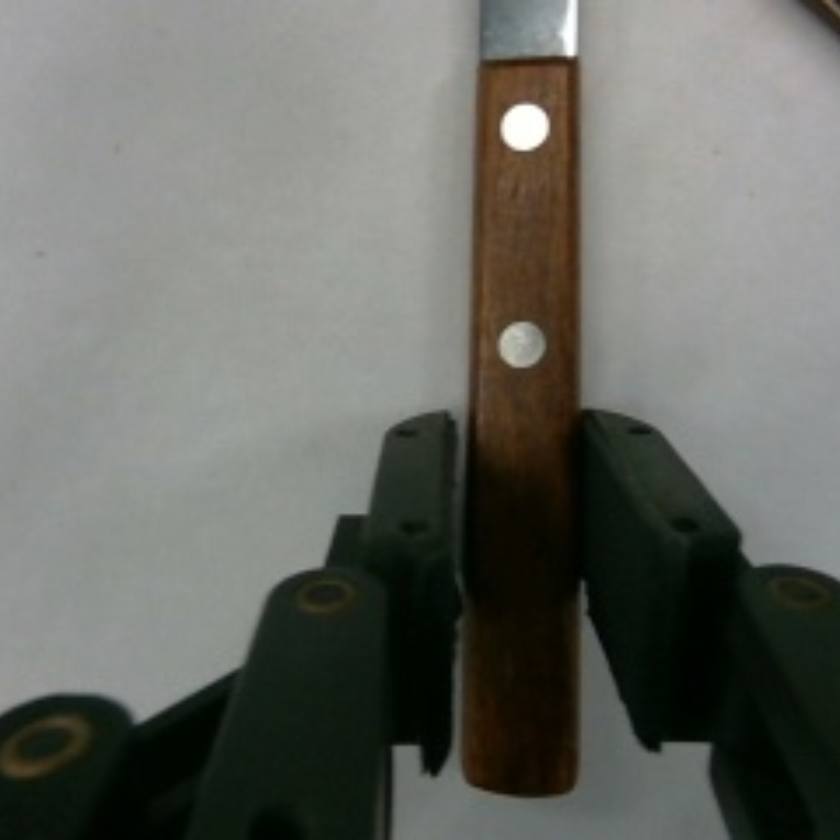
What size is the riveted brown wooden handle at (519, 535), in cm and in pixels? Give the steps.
Actual span ≈ 8.7 cm
Endpoints: (519, 64), (519, 792)
Span in the image = 792 - 64 = 728 px
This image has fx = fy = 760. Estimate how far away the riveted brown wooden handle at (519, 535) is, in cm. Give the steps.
Distance from the camera = focal length * actual span / span in the image = 760 * 8.7 / 728 = 9.1 cm
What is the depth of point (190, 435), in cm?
10.9
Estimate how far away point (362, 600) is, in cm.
6.3
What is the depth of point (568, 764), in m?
0.09
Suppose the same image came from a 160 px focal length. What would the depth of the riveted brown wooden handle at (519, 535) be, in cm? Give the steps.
Distance from the camera = focal length * actual span / span in the image = 160 * 8.7 / 728 = 1.9 cm
